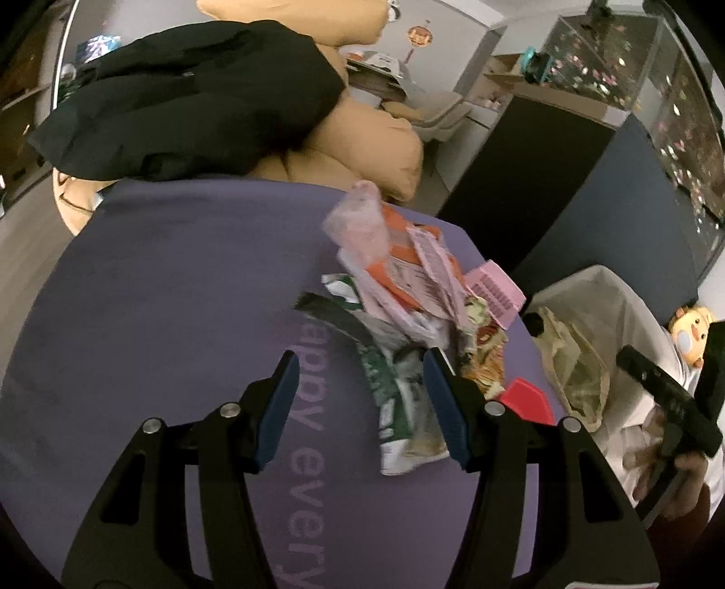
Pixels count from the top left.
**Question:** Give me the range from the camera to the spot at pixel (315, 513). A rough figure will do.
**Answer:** 12 cm

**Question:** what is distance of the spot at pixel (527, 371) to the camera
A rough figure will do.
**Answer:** 26 cm

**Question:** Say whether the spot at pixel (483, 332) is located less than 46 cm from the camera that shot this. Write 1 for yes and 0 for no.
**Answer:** 1

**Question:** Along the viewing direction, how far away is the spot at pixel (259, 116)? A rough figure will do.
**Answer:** 33 cm

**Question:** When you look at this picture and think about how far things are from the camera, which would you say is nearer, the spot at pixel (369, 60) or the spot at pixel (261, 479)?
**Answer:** the spot at pixel (261, 479)

